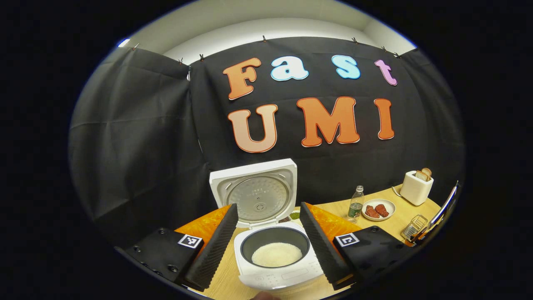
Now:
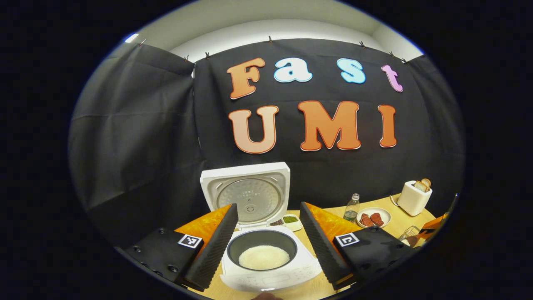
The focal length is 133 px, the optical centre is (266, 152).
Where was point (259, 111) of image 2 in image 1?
[258, 110]
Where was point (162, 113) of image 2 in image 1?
[161, 117]
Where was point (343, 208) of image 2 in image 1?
[348, 201]
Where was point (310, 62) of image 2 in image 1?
[306, 60]
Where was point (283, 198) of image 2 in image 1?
[291, 194]
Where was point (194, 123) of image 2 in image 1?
[193, 126]
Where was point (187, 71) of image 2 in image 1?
[183, 74]
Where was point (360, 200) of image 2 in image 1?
[364, 192]
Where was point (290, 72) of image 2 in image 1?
[287, 71]
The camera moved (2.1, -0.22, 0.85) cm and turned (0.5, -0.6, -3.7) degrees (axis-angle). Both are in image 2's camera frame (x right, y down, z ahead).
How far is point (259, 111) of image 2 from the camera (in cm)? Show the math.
Same point in image 1: (258, 110)
Lens distortion: too large to triangulate
Estimated depth ≈ 74.3 cm
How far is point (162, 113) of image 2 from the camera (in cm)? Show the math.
Same point in image 1: (161, 117)
Lens distortion: too large to triangulate
Estimated depth ≈ 57.6 cm
